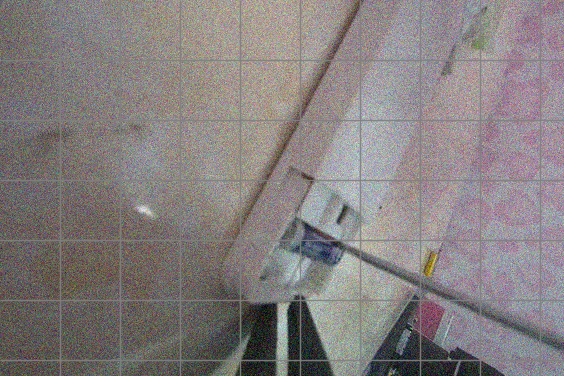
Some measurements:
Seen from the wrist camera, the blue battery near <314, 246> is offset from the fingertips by 0.4 inches to the right.
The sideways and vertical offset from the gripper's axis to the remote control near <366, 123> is 1.0 inches to the right and 2.4 inches up.
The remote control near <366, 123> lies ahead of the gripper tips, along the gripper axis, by 0.5 inches.
